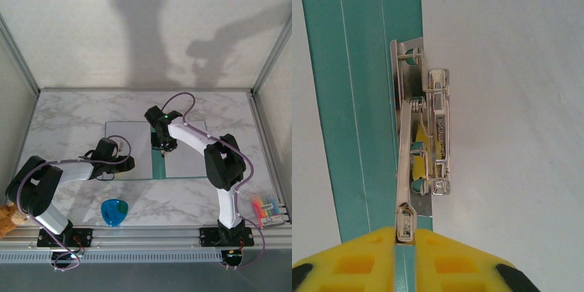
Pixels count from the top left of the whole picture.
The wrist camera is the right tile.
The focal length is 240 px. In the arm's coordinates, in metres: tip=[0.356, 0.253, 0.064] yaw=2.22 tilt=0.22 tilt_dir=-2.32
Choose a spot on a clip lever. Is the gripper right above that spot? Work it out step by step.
Clip lever: pixel (404, 155)
Going straight down, the gripper lands at: (405, 240)
Error right in the picture ≈ -0.001 m
Error up in the picture ≈ 0.031 m
Picture right, in the arm's axes = (cos(yaw), sin(yaw)) = (cos(2.22), sin(2.22)) = (-0.605, 0.797)
Picture up, in the arm's axes = (-sin(yaw), cos(yaw)) = (-0.797, -0.605)
Move = error right × picture right + error up × picture up = -0.001 × (-0.605, 0.797) + 0.031 × (-0.797, -0.605) = (-0.024, -0.020) m
Target = tip + move = (0.356, 0.253) + (-0.024, -0.020) = (0.332, 0.233) m
Distance to move = √((-0.024)² + (-0.020)²) = 0.031 m
Lined up (within 0.02 m)? 0.031 ≥ 0.02, so no
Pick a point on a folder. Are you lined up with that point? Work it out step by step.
Folder: pixel (362, 92)
Going straight down, the gripper lands at: (405, 240)
Error right in the picture ≈ -0.024 m
Error up in the picture ≈ 0.057 m
Picture right, in the arm's axes = (cos(yaw), sin(yaw)) = (cos(2.22), sin(2.22)) = (-0.605, 0.797)
Picture up, in the arm's axes = (-sin(yaw), cos(yaw)) = (-0.797, -0.605)
Move = error right × picture right + error up × picture up = -0.024 × (-0.605, 0.797) + 0.057 × (-0.797, -0.605) = (-0.031, -0.054) m
Target = tip + move = (0.356, 0.253) + (-0.031, -0.054) = (0.325, 0.199) m
Distance to move = √((-0.031)² + (-0.054)²) = 0.062 m
Lined up (within 0.02 m)? 0.062 ≥ 0.02, so no
